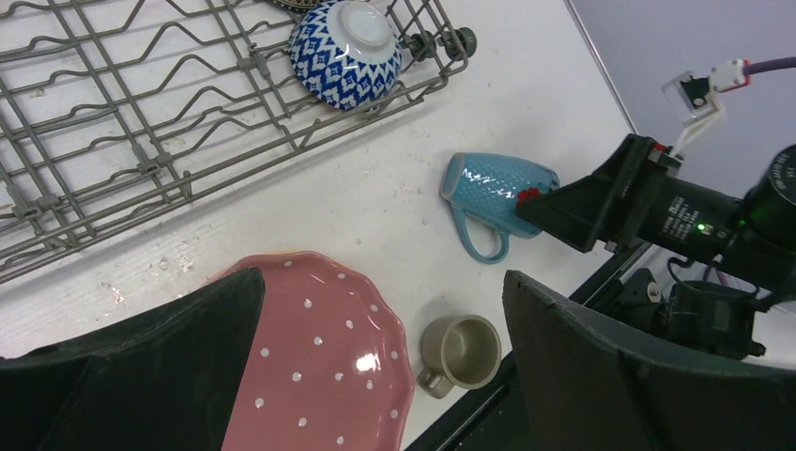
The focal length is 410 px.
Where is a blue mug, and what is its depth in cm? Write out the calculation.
Position in the image: (484, 180)
Edge pixels: (473, 258), (510, 156)
Size in pixels = √((510 - 473)² + (258 - 156)²) = 109 px
Real size ≈ 11.6 cm
Distance from the camera = focal length × real size / size in pixels = 410 × 11.6 / 109 = 43.6 cm
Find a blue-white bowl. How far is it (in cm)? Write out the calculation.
Position in the image: (344, 51)
Edge pixels: (296, 74), (393, 31)
Size in pixels = √((393 - 296)² + (74 - 31)²) = 106 px
Real size ≈ 10.0 cm
Distance from the camera = focal length × real size / size in pixels = 410 × 10.0 / 106 = 38.7 cm
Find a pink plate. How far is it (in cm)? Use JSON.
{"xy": [327, 382], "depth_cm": 32.0}
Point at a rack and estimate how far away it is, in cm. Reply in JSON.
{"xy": [159, 105], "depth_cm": 34.4}
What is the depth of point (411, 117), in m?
0.455
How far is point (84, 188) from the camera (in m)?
0.309
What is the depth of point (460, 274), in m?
0.446
